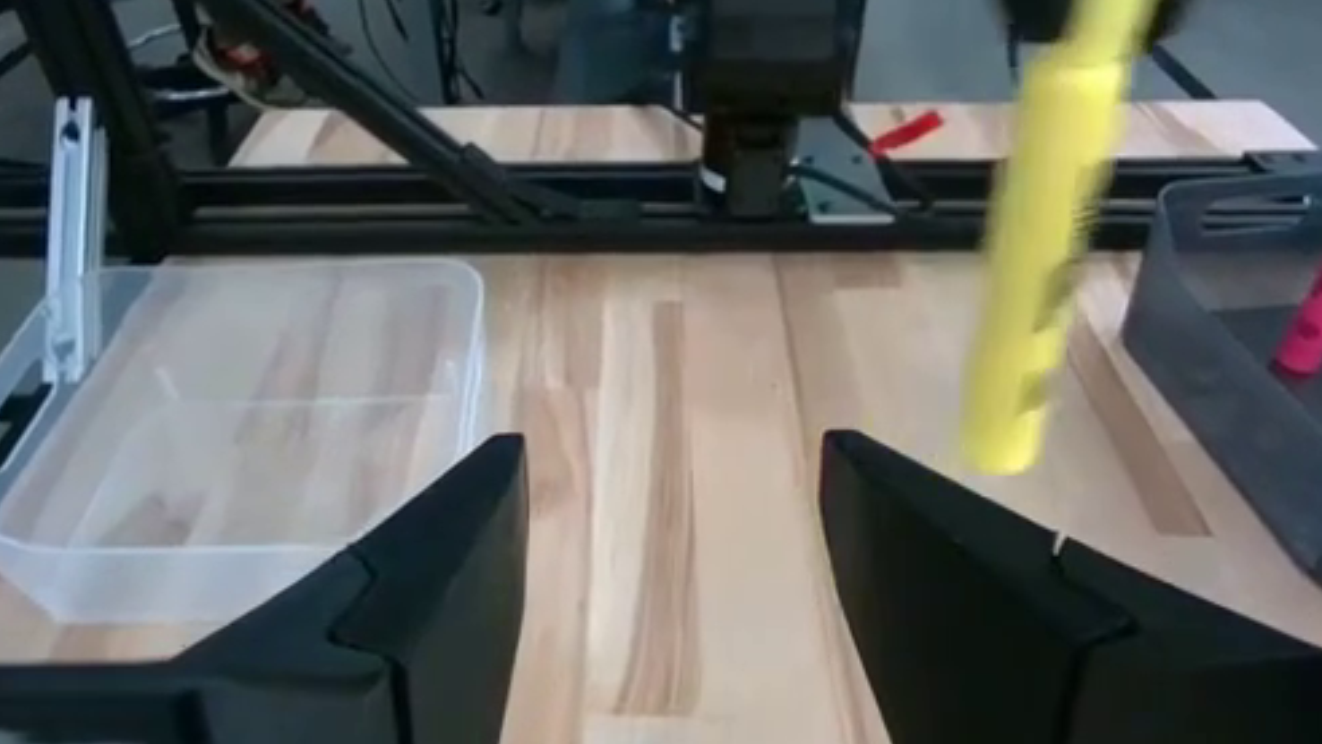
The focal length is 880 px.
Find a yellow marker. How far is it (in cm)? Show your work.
Position in the image: (1054, 175)
Opposite edges: (1011, 155), (1106, 181)
Span in the image = sqrt((1106 - 1011)^2 + (181 - 155)^2) = 98 px
Physical span: about 1.8 cm
Depth = focal length * physical span / span in the image = 880 * 1.8 / 98 = 16.2 cm
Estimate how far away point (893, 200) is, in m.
0.53
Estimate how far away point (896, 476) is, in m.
0.09
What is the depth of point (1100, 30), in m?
0.14
